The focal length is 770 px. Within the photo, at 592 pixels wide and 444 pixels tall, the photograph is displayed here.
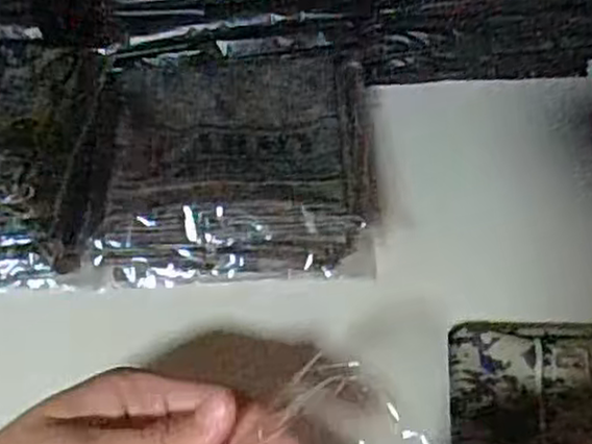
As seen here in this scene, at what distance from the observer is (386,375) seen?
1.196 feet

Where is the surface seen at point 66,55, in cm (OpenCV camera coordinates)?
(-12.4, -8.9, 41.9)

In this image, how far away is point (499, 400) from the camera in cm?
34.2

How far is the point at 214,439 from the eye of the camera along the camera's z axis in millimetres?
263

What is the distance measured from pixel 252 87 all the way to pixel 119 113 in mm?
74

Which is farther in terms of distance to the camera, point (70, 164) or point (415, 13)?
point (415, 13)

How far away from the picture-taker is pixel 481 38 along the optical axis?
445 millimetres

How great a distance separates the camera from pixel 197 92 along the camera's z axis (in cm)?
42.1

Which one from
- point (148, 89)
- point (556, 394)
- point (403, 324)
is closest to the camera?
point (556, 394)

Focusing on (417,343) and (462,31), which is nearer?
(417,343)

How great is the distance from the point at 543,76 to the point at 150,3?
23.8 centimetres

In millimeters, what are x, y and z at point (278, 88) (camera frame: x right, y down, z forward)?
(-9, -74, 425)

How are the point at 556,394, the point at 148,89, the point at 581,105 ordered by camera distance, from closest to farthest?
the point at 556,394 → the point at 148,89 → the point at 581,105

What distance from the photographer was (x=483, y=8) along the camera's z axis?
1.430 feet

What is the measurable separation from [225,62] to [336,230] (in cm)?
13.5

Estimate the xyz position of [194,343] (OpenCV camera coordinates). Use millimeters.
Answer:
(-50, 59, 378)

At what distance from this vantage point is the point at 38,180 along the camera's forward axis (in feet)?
1.183

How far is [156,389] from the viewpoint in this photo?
288mm

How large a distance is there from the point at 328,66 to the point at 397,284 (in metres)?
0.129

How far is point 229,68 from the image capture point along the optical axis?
1.425 ft

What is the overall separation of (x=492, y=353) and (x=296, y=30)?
8.36 inches

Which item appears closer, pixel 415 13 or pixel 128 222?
pixel 128 222

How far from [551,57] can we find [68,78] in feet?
0.910
